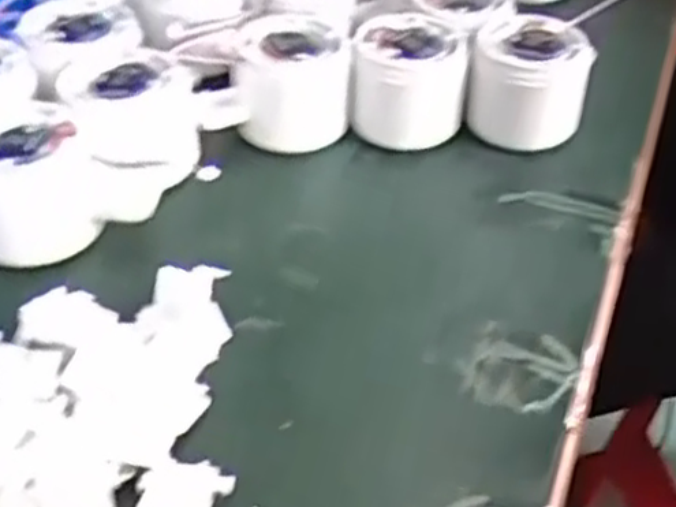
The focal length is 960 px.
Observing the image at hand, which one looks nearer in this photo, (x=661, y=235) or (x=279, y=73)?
(x=279, y=73)

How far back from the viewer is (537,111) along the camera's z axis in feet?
1.571

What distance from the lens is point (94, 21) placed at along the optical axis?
48.5cm

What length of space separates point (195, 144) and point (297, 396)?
148 mm

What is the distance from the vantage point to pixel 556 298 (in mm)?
462

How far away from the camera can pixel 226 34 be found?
1.628ft

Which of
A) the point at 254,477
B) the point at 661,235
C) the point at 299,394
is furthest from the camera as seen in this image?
the point at 661,235

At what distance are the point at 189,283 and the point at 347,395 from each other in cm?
7.8

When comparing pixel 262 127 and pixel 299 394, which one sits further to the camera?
pixel 262 127

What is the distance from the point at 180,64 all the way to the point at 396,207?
12.3cm

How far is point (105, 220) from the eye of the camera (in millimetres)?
425

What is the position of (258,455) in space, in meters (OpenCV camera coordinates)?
(-0.028, 0.073, 0.349)

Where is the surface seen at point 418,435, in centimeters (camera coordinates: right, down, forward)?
(3.0, 6.8, 35.8)

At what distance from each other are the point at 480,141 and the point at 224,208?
0.468 ft

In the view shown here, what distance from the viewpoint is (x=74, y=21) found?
1.592 feet

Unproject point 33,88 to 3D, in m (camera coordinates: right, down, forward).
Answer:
(-0.136, -0.074, 0.435)

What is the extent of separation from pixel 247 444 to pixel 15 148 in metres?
0.159

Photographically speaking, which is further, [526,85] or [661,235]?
[661,235]

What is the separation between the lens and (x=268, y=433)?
0.361 m

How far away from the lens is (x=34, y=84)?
438 millimetres

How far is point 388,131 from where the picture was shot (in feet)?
1.618

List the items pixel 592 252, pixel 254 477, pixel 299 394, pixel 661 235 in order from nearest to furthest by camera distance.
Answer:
pixel 254 477 < pixel 299 394 < pixel 592 252 < pixel 661 235

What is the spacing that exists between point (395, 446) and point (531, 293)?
0.463 ft
